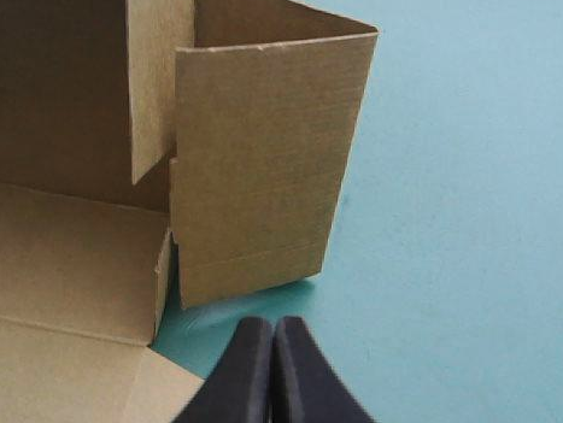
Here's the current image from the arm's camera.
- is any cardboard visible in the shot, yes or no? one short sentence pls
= Yes, there is cardboard in view.
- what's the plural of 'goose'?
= geese
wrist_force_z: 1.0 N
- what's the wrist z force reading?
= 1.0 N
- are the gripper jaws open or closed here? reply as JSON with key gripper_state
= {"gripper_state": "closed"}
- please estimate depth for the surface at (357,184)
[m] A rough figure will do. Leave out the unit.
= 0.47
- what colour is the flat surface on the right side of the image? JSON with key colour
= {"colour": "teal"}
